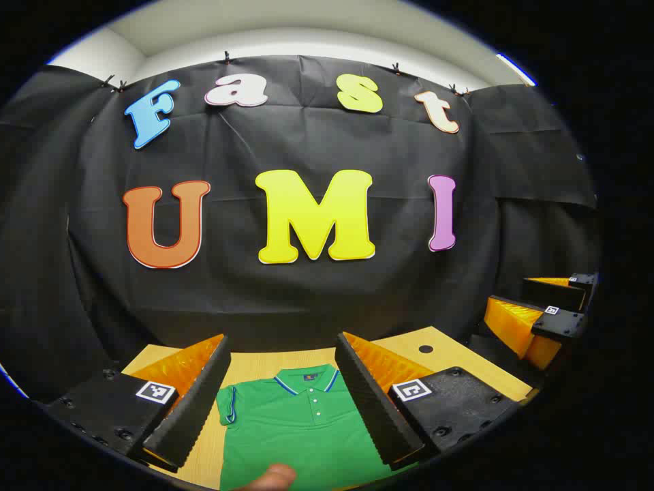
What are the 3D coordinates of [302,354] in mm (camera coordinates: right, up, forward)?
(-63, -393, 613)

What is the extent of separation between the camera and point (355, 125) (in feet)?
2.142

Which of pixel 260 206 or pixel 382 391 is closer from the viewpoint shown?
pixel 382 391

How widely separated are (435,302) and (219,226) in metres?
0.795

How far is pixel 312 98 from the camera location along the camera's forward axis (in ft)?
1.996

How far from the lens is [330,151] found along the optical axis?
62.9 cm

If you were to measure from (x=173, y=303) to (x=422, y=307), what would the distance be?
841 millimetres

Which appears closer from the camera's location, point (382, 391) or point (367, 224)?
point (382, 391)

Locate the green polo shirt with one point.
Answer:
[295, 429]

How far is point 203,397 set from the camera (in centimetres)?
6.8

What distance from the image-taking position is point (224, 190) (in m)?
0.558

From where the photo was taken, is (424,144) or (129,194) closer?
(129,194)

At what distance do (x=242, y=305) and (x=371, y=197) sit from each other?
1.761 feet

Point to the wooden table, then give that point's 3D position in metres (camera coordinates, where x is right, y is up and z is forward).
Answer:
(437, 341), at (0.428, -0.389, 0.658)

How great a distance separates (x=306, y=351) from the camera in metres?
0.628

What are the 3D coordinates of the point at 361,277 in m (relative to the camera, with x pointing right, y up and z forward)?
(0.108, -0.112, 0.662)

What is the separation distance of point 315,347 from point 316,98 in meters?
0.975

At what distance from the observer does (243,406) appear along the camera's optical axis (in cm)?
34.6

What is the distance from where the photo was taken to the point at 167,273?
510 mm
